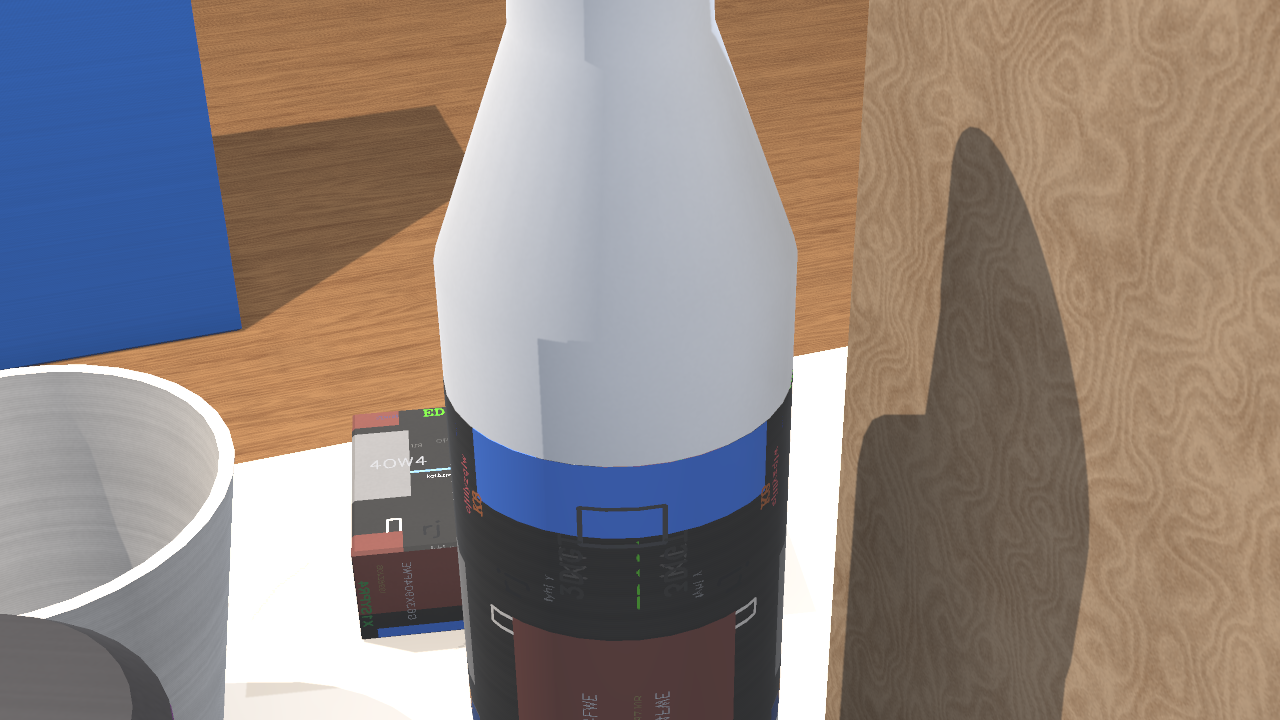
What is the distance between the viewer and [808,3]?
254.4cm

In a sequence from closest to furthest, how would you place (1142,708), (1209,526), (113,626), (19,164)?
(1209,526)
(1142,708)
(113,626)
(19,164)

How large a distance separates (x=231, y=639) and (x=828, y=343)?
133.2cm

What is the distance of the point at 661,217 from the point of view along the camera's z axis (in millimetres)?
252

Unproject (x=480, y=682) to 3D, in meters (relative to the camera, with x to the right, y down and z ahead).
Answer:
(-0.029, 0.059, 0.311)

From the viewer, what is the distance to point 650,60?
24.7cm

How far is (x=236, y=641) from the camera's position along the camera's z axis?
1.333 feet

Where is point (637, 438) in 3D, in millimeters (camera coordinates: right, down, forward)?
(0, 12, 264)

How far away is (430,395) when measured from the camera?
5.350 feet

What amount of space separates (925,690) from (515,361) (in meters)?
0.112

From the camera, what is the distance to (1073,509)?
10.27 inches

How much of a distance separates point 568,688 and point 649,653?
17 millimetres

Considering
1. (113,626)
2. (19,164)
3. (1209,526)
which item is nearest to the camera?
(1209,526)

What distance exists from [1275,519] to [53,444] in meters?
0.256

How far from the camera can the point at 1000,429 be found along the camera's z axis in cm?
27.5

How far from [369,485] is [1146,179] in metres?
0.237

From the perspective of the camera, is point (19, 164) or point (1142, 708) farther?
point (19, 164)

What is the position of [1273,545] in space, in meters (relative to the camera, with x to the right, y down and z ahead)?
(0.082, 0.024, 0.221)

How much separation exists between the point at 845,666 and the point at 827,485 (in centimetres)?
11.2

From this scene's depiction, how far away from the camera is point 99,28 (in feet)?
5.048

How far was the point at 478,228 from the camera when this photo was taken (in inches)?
10.29

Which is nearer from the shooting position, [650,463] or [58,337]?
[650,463]

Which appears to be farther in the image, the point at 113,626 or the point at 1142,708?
the point at 113,626
